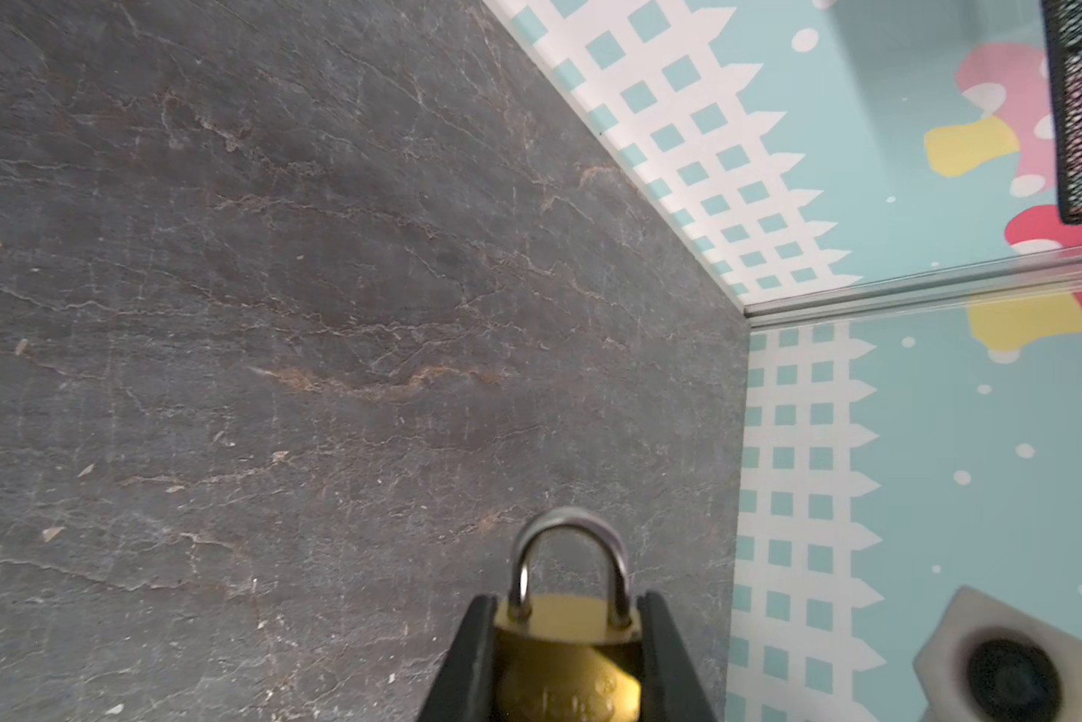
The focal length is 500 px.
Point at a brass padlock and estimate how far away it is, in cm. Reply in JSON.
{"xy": [567, 641], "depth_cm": 7.8}
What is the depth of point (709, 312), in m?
0.68
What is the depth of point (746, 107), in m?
0.52
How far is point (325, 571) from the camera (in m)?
0.28
